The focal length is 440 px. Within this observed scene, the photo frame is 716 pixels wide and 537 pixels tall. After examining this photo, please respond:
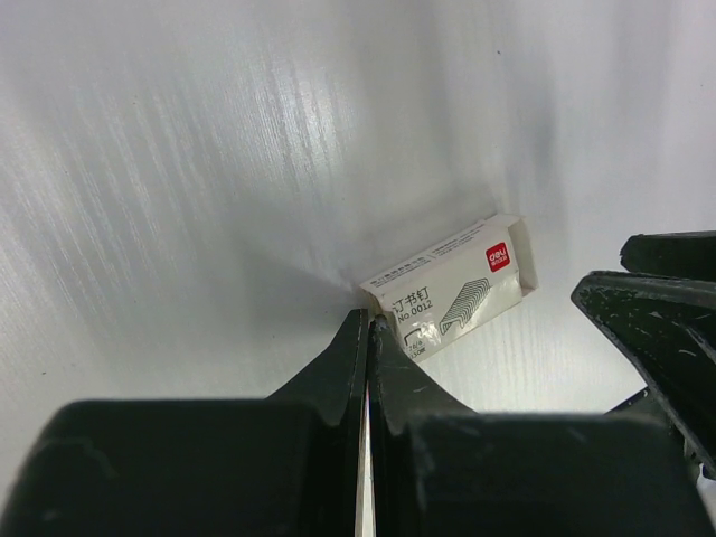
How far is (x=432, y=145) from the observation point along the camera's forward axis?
14.3 centimetres

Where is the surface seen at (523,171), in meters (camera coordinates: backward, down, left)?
(-0.163, -0.037, -0.060)

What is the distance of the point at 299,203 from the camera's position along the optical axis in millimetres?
129

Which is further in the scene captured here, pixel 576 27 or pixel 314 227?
pixel 576 27

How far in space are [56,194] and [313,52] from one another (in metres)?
0.074

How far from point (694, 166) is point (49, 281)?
264mm

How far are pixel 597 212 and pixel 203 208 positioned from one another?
161mm

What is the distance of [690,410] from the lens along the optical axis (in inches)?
4.83

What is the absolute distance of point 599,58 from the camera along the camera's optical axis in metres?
0.163

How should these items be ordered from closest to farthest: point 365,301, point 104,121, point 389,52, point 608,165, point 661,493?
point 661,493, point 104,121, point 389,52, point 365,301, point 608,165

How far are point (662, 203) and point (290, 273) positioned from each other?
7.23 inches

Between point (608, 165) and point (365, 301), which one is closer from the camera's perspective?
point (365, 301)

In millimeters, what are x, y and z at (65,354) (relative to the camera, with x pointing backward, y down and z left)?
(-114, 22, 78)

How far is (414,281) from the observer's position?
13.7 centimetres

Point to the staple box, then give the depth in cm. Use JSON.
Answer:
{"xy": [446, 297], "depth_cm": 14.3}

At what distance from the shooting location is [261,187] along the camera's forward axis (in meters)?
0.123

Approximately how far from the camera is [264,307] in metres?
0.134

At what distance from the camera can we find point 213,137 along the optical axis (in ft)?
0.374
